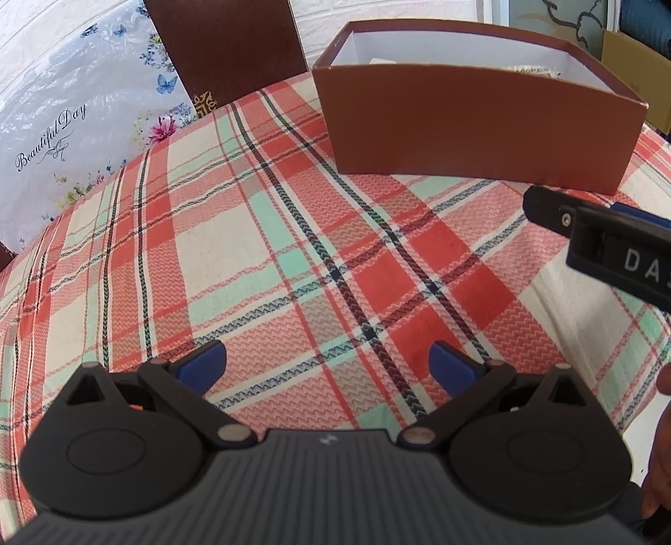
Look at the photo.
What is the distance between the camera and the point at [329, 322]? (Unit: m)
0.180 meters
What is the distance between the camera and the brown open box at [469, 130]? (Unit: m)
0.187 meters
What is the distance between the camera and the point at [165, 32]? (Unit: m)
0.294 meters
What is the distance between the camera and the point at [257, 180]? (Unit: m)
0.277 meters
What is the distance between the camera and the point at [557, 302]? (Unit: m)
0.148 meters
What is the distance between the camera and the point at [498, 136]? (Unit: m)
0.183 meters
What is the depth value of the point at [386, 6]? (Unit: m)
0.404 meters
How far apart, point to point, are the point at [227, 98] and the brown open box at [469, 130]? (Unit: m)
0.379 meters
